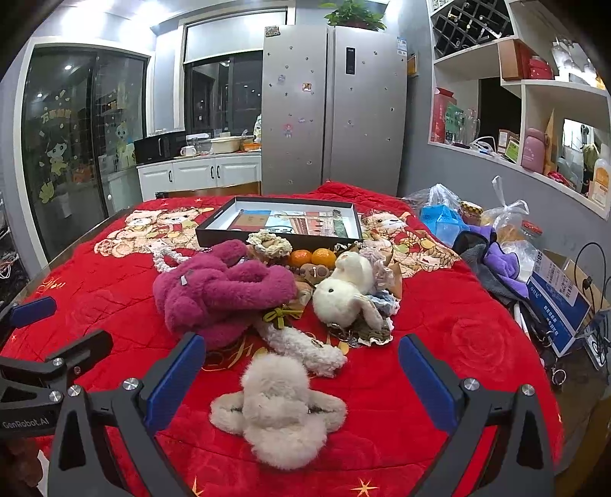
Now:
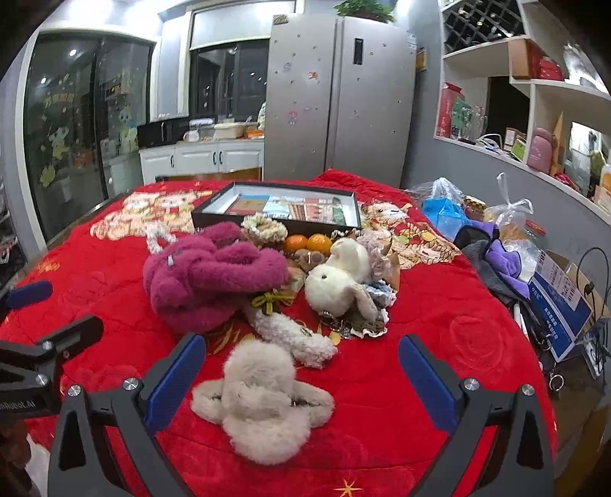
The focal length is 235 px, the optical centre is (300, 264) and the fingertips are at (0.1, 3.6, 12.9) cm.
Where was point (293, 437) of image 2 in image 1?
[312, 442]
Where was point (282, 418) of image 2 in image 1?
[301, 425]
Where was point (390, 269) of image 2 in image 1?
[392, 279]
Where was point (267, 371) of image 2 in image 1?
[284, 382]
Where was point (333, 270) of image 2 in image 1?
[338, 283]
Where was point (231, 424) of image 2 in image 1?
[252, 434]
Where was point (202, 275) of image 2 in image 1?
[216, 294]
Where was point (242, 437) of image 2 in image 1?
[264, 445]
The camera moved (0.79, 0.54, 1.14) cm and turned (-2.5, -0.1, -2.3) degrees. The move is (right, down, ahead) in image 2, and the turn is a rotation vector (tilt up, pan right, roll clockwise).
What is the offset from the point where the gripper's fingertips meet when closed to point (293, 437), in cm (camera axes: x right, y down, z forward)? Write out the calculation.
In image 1: (312, 442)
Lens distortion: too large to triangulate
Depth by eye ≈ 11.7 cm
Right of the camera ≈ -0.4 cm
Down from the camera ≈ 10.7 cm
From the fingertips = (right, down, depth) - fingertips = (-0.4, 10.7, 11.7) - (0.1, 3.6, 12.9) = (-0.5, 7.1, -1.2) cm
Would the fingertips close on that exact spot? no
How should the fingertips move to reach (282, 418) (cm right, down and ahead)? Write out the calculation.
In image 1: (301, 425)
Lens distortion: too large to triangulate
Depth by eye ≈ 12.5 cm
Right of the camera ≈ -1.2 cm
Down from the camera ≈ 9.7 cm
From the fingertips = (right, down, depth) - fingertips = (-1.2, 9.7, 12.5) - (0.1, 3.6, 12.9) = (-1.3, 6.1, -0.4) cm
Would the fingertips close on that exact spot? no
